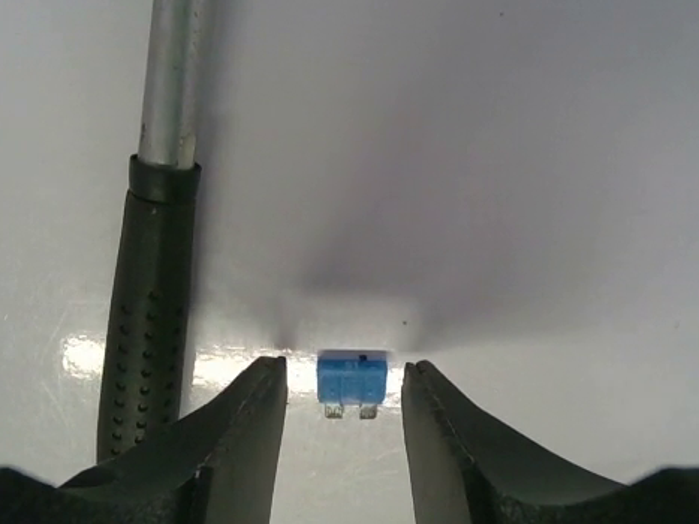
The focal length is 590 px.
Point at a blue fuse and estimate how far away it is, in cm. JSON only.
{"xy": [352, 379], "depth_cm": 15.9}
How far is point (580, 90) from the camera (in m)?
0.129
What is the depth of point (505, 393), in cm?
16.5
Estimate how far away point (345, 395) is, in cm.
16.2
